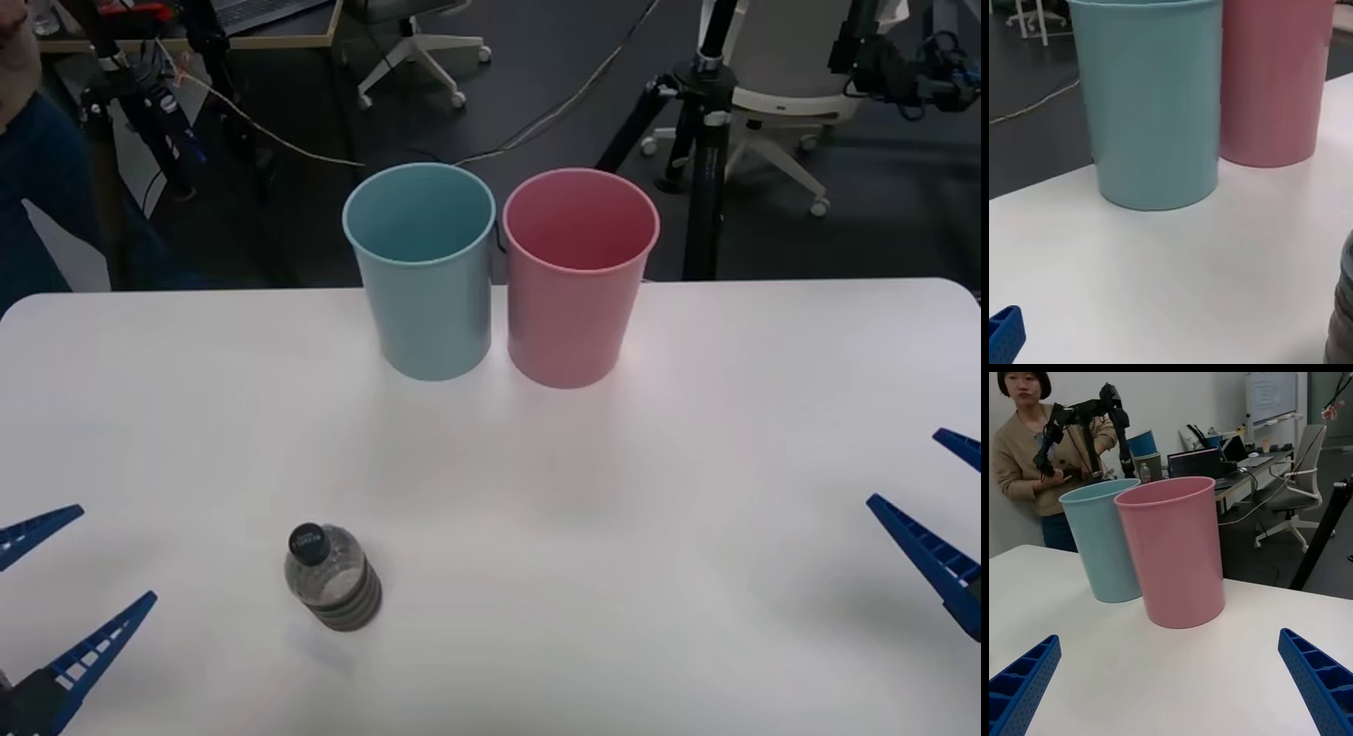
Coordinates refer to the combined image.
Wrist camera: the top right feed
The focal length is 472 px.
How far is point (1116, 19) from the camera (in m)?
0.422
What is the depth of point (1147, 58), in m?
0.440
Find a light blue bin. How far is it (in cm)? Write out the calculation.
Position in the image: (1150, 98)
Opposite edges: (1084, 99), (1219, 93)
Apparent size = sqrt((1219 - 1084)^2 + (99 - 93)^2) = 135 px
Physical size ≈ 14.4 cm
Distance from the camera = focal length * physical size / apparent size = 472 * 14.4 / 135 = 50.3 cm
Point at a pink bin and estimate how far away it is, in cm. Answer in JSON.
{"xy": [1273, 67], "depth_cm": 54.6}
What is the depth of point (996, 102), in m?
3.311
